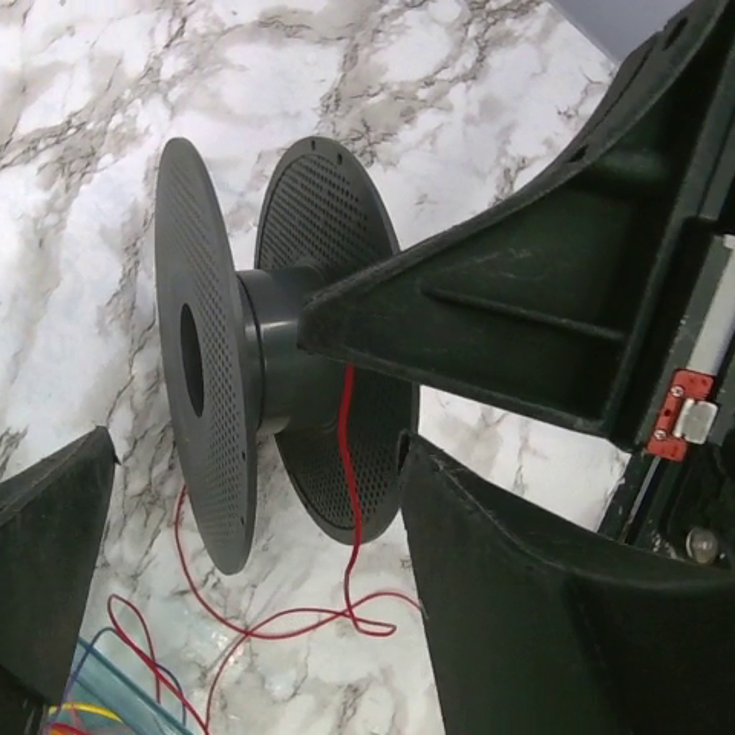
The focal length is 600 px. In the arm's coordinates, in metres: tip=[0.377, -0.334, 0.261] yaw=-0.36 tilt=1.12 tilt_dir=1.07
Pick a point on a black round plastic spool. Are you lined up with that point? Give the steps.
Black round plastic spool: at (239, 375)
Going straight down, the gripper lands at: (166, 488)
Error right in the image ≈ 0.005 m
Error up in the image ≈ 0.029 m
Image right, in the arm's axes = (cos(yaw), sin(yaw)) = (cos(-0.36), sin(-0.36)) = (0.936, -0.352)
Image up, in the arm's axes = (-sin(yaw), cos(yaw)) = (0.352, 0.936)
Move = error right * image right + error up * image up = 0.005 * (0.936, -0.352) + 0.029 * (0.352, 0.936) = (0.015, 0.025) m
Goal = tip + move = (0.377, -0.334) + (0.015, 0.025) = (0.392, -0.309) m
Distance to move = sqrt(0.015^2 + 0.025^2) = 0.029 m
Lined up (within 0.02 m)? 0.029 >= 0.02, so no
